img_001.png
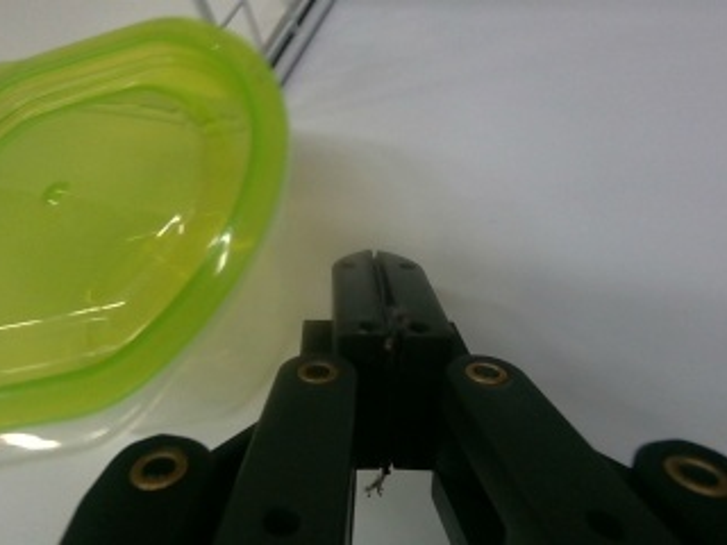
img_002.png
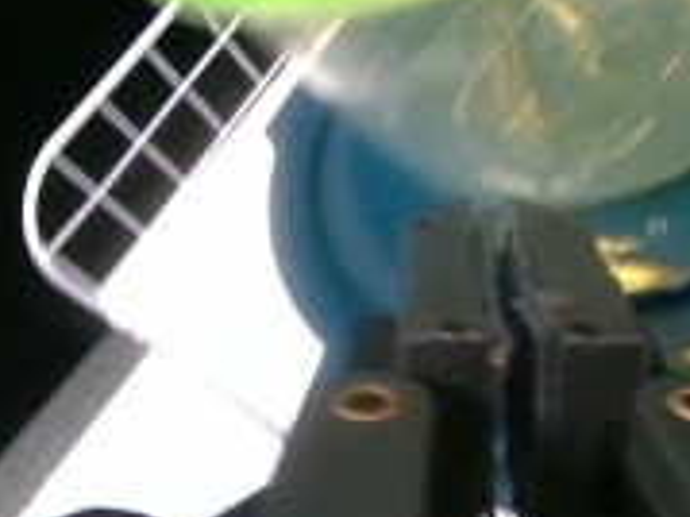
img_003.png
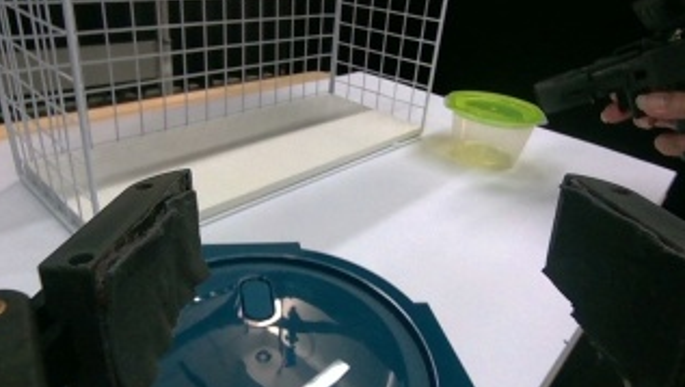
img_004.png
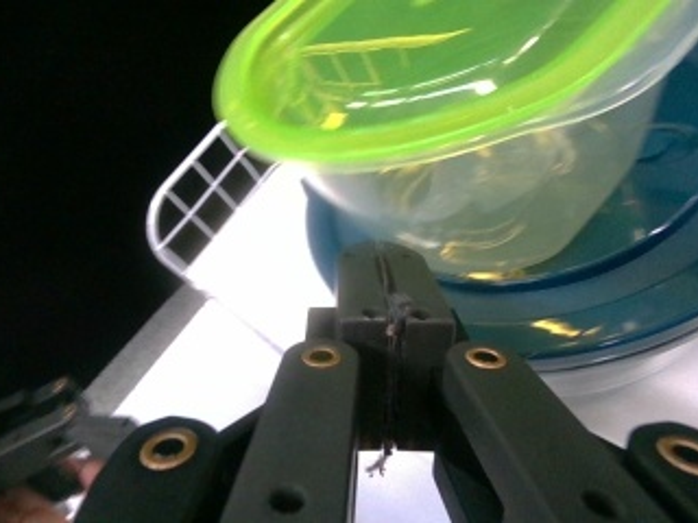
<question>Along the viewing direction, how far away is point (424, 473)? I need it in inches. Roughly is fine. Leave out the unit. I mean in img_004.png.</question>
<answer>14</answer>
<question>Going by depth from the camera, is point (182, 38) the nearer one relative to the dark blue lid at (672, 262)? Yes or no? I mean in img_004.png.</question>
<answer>No</answer>
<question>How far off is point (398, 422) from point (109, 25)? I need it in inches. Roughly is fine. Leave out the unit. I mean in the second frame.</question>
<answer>47</answer>
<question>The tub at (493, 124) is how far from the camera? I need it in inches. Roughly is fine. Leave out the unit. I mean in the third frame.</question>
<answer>19</answer>
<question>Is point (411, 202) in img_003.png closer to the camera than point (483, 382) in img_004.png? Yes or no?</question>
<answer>No</answer>
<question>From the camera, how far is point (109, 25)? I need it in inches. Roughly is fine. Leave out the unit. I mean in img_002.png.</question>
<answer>46</answer>
